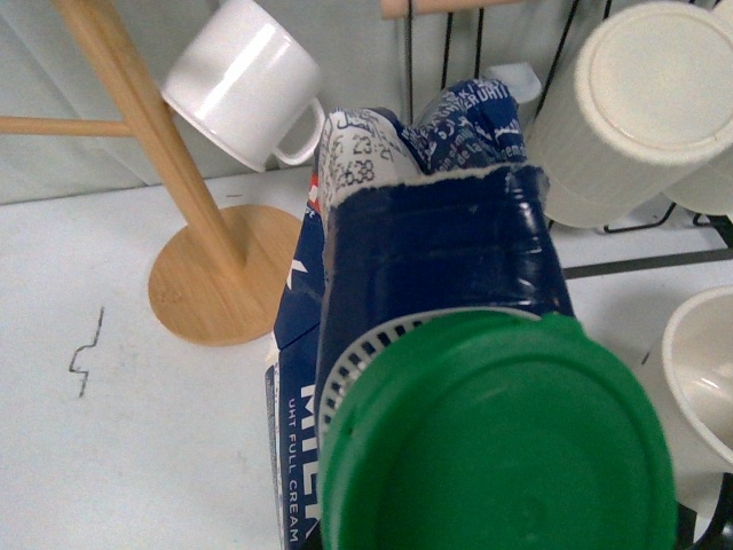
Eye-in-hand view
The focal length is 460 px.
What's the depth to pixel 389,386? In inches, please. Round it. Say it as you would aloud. two inches
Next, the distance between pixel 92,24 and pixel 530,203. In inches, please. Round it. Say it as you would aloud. eight inches
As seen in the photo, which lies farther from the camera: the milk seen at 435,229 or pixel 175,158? pixel 175,158
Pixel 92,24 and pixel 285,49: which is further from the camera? pixel 285,49
